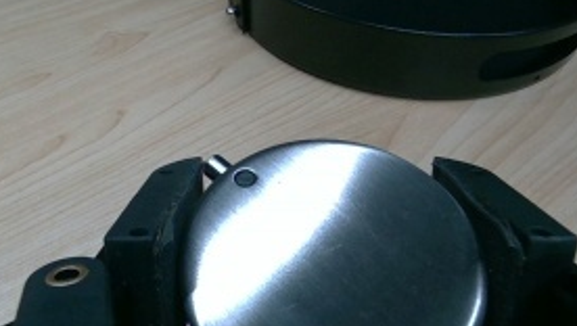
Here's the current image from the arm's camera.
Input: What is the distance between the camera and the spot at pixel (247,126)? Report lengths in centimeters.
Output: The depth is 24.6 cm.
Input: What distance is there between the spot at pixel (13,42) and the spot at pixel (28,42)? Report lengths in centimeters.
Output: Approximately 1.0 cm.
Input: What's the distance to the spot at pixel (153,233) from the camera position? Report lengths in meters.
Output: 0.074 m, roughly.
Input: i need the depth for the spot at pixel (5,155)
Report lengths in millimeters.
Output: Depth: 228 mm.
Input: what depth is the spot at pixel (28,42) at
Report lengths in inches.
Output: Approximately 11.6 in.
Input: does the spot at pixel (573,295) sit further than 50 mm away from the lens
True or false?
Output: true
